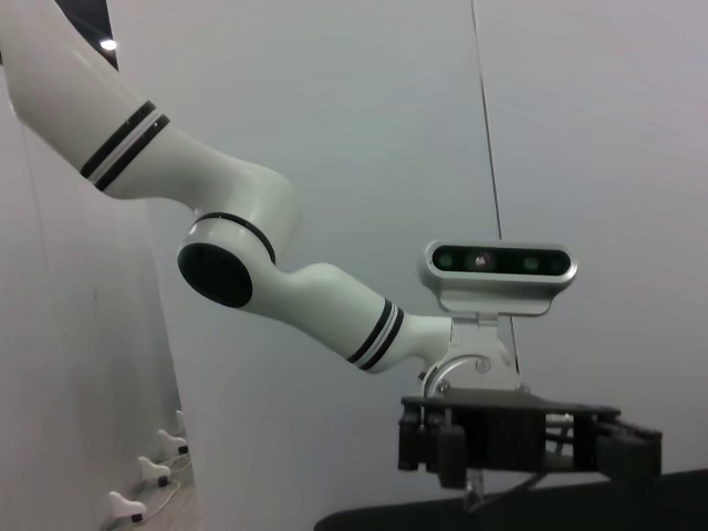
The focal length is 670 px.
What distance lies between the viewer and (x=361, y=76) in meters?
0.762

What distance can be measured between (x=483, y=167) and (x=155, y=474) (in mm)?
2858

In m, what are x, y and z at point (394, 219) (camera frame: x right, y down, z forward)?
(0.038, -0.056, 0.773)

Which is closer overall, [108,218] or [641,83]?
[641,83]

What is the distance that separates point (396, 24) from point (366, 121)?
0.363 ft

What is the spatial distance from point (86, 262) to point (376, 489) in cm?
222.6

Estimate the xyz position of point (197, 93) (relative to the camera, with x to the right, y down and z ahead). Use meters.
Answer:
(-0.188, -0.200, 0.772)

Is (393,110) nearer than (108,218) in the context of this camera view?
Yes

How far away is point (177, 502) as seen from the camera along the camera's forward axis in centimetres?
293.1

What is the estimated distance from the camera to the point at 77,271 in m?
2.627

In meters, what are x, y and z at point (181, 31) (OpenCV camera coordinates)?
(-0.203, -0.268, 0.767)

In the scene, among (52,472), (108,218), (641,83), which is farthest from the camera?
(108,218)

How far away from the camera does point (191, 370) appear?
80.0cm

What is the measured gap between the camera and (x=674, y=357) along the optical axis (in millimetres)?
768

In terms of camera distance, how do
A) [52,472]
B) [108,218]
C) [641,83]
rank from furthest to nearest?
[108,218] > [52,472] > [641,83]

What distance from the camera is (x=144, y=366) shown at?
321.8cm

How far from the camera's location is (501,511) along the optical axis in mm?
708

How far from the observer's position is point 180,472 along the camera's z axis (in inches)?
128.96

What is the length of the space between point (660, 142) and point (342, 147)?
1.164 feet

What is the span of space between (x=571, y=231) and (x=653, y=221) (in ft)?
0.294

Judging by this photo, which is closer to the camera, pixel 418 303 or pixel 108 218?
pixel 418 303

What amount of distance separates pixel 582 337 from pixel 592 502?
0.178 m

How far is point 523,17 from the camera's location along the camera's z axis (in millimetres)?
748
